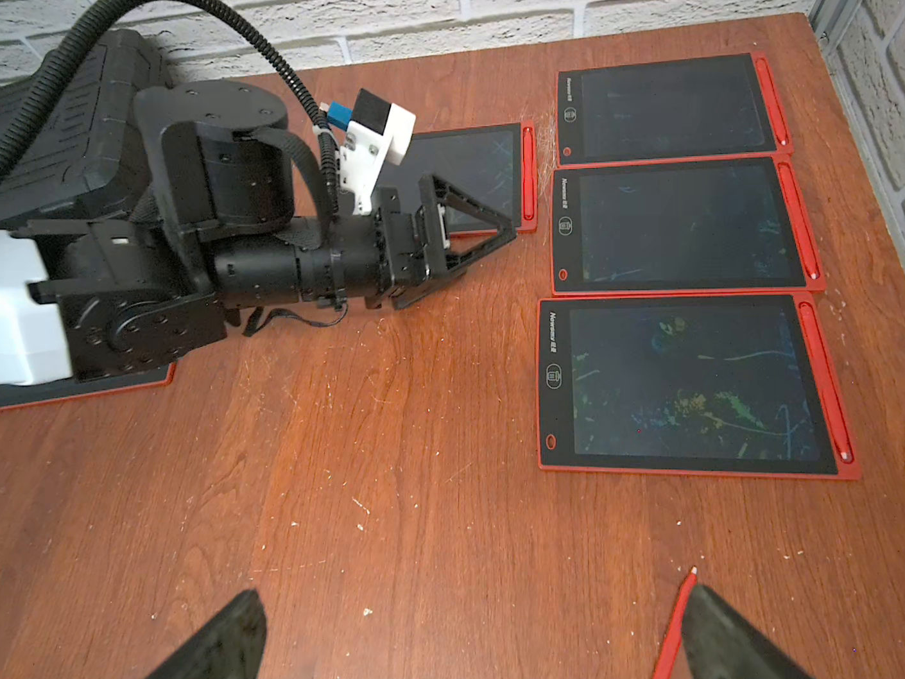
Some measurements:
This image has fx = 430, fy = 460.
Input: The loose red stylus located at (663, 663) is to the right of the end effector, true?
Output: Yes.
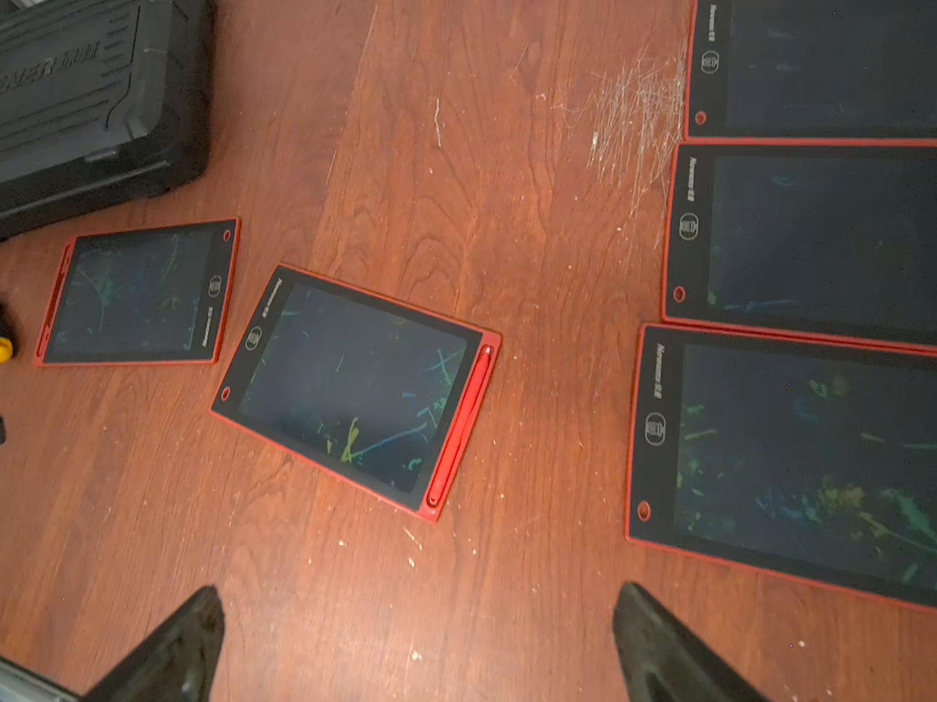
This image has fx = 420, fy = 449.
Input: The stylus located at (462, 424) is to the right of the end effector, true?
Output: Yes.
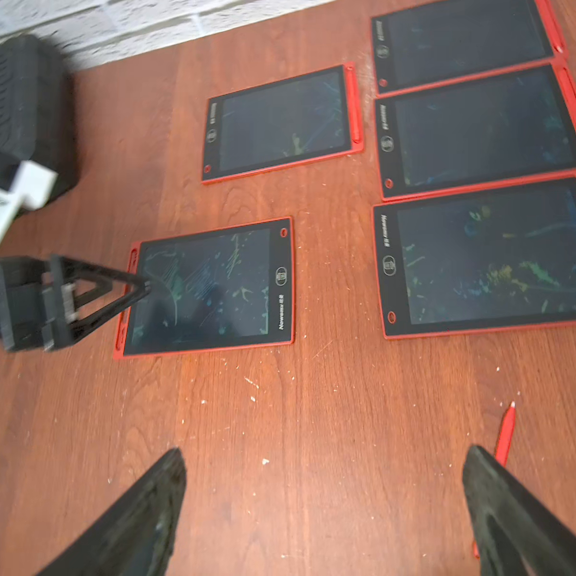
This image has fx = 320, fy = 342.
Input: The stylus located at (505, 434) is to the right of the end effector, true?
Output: Yes.
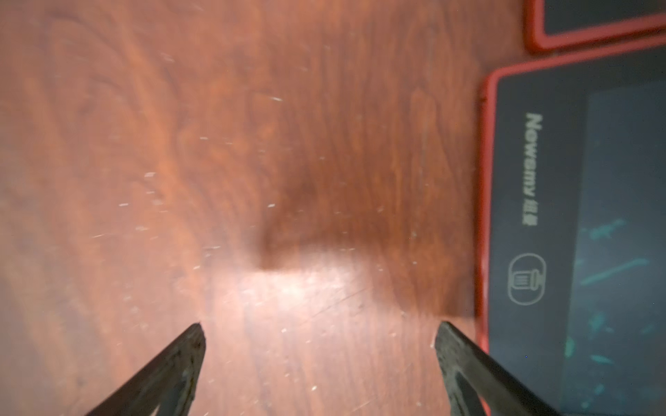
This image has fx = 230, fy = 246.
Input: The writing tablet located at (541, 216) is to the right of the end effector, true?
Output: Yes.
